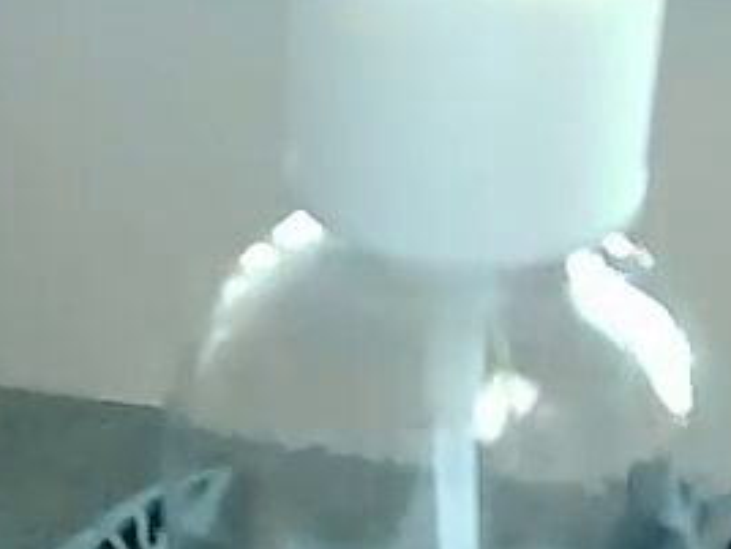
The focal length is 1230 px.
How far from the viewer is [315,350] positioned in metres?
0.120

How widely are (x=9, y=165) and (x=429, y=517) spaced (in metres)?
0.477

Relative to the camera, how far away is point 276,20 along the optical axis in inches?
19.41

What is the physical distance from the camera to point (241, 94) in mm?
509

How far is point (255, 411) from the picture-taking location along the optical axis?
4.91 inches

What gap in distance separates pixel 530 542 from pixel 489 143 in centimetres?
4.0

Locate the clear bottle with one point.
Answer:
(432,531)

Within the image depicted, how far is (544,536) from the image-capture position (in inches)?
4.70

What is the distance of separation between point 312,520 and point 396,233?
0.032m

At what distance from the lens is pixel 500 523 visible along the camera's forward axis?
119 millimetres

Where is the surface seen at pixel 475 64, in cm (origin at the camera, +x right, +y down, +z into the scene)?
(0.9, -1.7, 10.1)

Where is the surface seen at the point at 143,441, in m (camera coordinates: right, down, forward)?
(-0.099, 0.074, 0.550)

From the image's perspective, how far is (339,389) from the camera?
0.392ft

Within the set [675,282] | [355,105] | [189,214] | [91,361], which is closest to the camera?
[355,105]

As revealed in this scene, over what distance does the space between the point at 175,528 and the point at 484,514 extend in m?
0.037

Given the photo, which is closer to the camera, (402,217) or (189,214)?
(402,217)

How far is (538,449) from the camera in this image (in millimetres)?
117

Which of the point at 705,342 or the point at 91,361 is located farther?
the point at 91,361
